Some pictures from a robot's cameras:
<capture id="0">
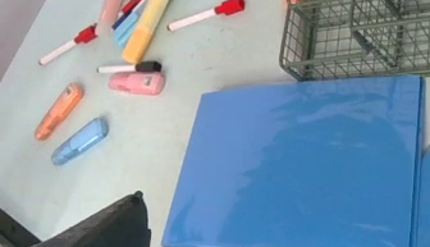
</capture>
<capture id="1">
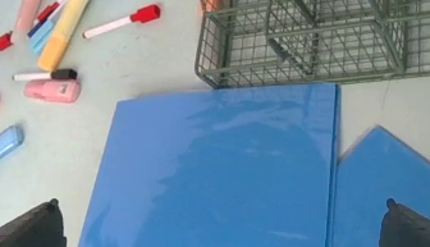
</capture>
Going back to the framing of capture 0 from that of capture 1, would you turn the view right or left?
left
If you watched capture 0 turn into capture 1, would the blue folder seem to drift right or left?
left
